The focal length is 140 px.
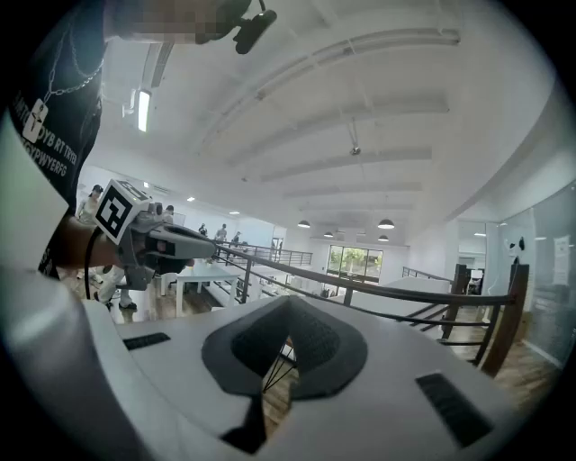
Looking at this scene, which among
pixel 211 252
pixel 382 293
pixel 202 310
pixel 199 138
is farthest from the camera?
pixel 199 138

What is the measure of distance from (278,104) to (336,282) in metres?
3.153

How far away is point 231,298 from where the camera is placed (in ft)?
5.833

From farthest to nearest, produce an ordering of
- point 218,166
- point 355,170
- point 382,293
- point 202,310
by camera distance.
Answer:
point 218,166 → point 355,170 → point 202,310 → point 382,293

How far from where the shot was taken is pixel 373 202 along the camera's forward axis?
5.333 m

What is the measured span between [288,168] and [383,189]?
11.516 feet

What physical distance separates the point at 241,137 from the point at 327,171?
284.0 cm

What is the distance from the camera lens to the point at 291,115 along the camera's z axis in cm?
236.7

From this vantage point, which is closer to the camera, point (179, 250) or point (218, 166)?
point (179, 250)

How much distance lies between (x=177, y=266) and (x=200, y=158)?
5.500 metres

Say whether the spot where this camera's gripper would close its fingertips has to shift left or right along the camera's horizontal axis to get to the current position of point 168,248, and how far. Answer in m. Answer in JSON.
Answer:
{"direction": "left", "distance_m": 0.169}

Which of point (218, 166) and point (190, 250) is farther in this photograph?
point (218, 166)

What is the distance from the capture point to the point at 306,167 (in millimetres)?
4233

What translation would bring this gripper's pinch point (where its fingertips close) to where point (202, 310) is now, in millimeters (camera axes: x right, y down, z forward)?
(-1473, 1335, 1782)

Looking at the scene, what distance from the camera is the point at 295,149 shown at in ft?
11.504

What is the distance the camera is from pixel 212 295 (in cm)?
231.8

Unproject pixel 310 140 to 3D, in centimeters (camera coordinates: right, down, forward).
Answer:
(55.8, -223.1, 302.2)

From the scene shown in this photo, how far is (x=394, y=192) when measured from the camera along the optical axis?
13.121 ft

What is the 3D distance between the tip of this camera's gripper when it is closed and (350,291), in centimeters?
127.1

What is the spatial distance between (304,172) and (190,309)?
4658 mm

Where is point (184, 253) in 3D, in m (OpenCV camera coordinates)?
(-0.158, 0.037, 0.176)

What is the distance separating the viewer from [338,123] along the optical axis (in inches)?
87.04

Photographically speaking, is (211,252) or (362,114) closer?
(211,252)

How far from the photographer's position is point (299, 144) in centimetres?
326.7

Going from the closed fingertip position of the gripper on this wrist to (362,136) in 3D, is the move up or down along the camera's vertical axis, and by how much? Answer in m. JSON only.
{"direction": "up", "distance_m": 2.170}

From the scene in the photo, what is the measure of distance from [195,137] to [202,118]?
83.6cm

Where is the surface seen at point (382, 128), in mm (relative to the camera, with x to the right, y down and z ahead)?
(1957, -2115, 2121)
